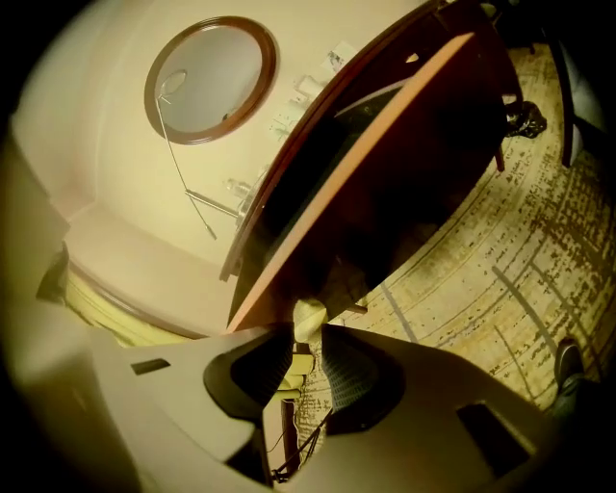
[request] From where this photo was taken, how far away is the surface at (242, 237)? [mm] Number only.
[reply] 345
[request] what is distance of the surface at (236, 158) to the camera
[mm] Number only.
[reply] 674
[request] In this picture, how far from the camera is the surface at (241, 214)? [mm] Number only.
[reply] 553
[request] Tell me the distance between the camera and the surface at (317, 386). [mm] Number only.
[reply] 824
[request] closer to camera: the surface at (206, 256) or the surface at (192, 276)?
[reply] surface at (192, 276)
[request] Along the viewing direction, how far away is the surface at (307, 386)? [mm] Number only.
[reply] 890
